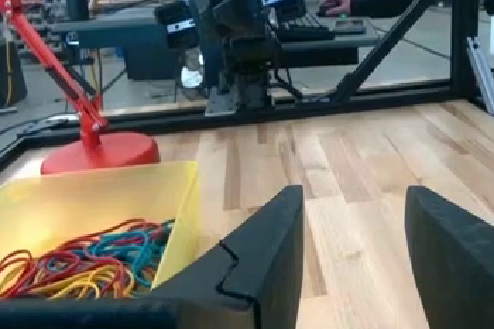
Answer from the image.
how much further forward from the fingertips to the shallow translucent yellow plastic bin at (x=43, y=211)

The shallow translucent yellow plastic bin: 0.239 m.

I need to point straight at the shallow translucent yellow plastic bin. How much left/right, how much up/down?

The offset is 0.241 m left and 0.143 m down.

